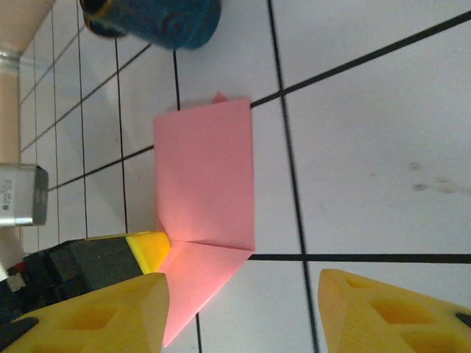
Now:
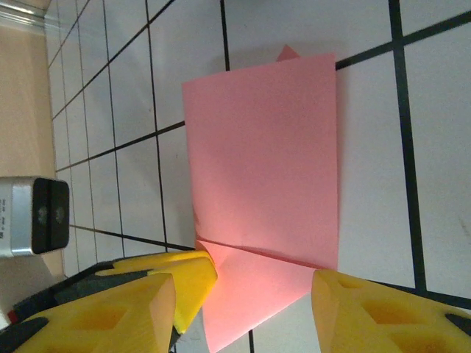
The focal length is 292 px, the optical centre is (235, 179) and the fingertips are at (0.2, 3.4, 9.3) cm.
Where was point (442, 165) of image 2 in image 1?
[311, 170]
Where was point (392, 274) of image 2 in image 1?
[287, 246]
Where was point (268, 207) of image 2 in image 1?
[207, 208]
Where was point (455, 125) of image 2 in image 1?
[316, 145]
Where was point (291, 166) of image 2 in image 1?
[223, 177]
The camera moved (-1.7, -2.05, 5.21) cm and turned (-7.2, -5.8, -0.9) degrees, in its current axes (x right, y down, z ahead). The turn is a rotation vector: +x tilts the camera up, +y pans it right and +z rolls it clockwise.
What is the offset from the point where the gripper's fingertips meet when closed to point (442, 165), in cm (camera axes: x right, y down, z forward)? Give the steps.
Same point in image 1: (311, 170)
Lens distortion: small
Without the rotation = (311, 170) rotated by (7.2, 5.8, 0.9) degrees = (345, 133)
Shift in x = 345 − 442 = -97 px
Pixels from centre = 345 − 235 = 110 px
Depth = (focal length × move right − pixels from centre × move ahead) ÷ shift = (292 × (-1.7) − 110 × 5.21) ÷ (-97) = (-496.4 − 573.1) ÷ (-97) = -1069.5 ÷ (-97) = 11.0 cm
Right of the camera = (x − centre x) × depth ÷ focal length = (442 − 235) × 11.0 ÷ 292 = 7.8 cm
Down from the camera = (y − centre y) × depth ÷ focal length = (165 − 179) × 11.0 ÷ 292 = -0.5 cm
From the fingertips = (right, down, depth) − fingertips = (7.8, -0.5, 11.0) − (0.2, 3.4, 9.3) = (7.6, -3.9, 1.7) cm
If I closed now, would that point be between the fingertips? no
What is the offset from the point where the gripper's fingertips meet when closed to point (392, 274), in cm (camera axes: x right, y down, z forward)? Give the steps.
Same point in image 1: (287, 246)
Lens distortion: small
Without the rotation = (287, 246) rotated by (7.2, 5.8, 0.9) degrees = (316, 210)
Shift in x = 316 − 392 = -76 px
Pixels from centre = 316 − 235 = 81 px
Depth = (focal length × move right − pixels from centre × move ahead) ÷ shift = (292 × (-1.7) − 81 × 5.21) ÷ (-76) = (-496.4 − 422.01) ÷ (-76) = -918.41 ÷ (-76) = 12.1 cm
Right of the camera = (x − centre x) × depth ÷ focal length = (392 − 235) × 12.1 ÷ 292 = 6.5 cm
Down from the camera = (y − centre y) × depth ÷ focal length = (274 − 179) × 12.1 ÷ 292 = 3.9 cm
From the fingertips = (right, down, depth) − fingertips = (6.5, 3.9, 12.1) − (0.2, 3.4, 9.3) = (6.3, 0.5, 2.8) cm
If I closed now, would that point be between the fingertips? no
